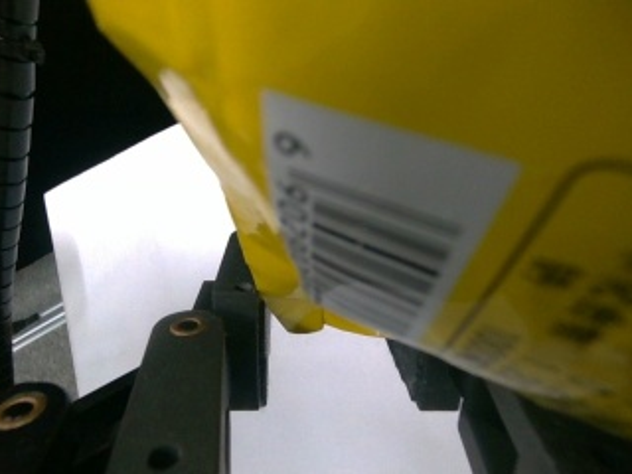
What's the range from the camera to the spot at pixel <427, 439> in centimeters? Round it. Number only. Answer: 17
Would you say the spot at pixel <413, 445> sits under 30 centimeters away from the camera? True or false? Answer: true
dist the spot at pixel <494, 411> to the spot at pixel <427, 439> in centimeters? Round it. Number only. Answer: 12
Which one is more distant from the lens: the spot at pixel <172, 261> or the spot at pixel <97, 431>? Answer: spot at pixel <172, 261>
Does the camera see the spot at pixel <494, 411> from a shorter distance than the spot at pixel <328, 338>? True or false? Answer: true
